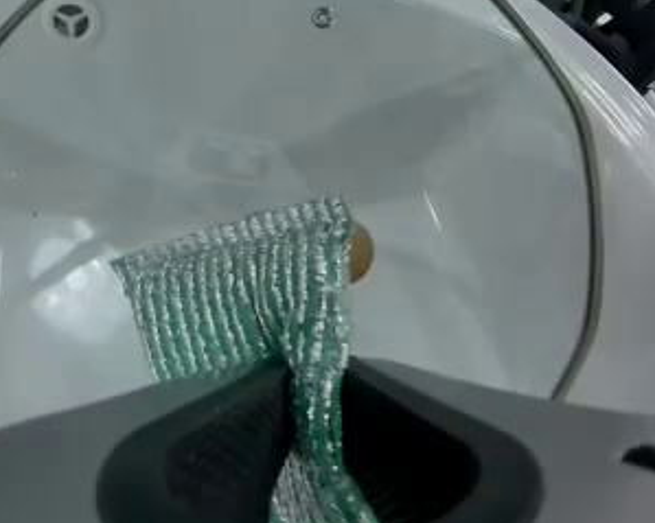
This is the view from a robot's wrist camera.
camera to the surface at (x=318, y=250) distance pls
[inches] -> 4.2 in.
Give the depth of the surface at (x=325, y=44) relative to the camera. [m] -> 0.151 m.
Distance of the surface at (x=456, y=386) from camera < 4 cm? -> No.
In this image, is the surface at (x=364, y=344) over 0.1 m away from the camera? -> Yes.
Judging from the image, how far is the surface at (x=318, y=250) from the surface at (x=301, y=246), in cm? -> 0.6 cm.
